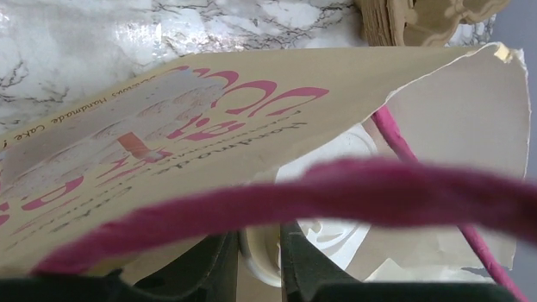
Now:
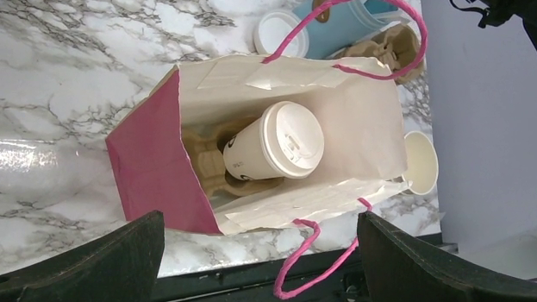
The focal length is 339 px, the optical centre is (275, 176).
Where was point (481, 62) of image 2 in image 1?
out of view
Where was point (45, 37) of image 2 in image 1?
out of view
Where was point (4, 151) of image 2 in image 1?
out of view
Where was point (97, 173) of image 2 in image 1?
out of view
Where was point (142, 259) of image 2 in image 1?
on the gripper
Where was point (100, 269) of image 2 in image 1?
on the gripper
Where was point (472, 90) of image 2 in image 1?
out of view
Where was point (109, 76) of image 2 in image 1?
out of view
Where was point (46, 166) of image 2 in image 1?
out of view
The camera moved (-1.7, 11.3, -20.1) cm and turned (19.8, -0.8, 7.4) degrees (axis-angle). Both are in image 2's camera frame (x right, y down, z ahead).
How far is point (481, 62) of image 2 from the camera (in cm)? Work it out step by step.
Match in image 1: out of view, so can't triangulate
Depth ≈ 79.0 cm
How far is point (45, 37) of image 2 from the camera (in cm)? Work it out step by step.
Match in image 1: out of view, so can't triangulate
Depth ≈ 38.9 cm
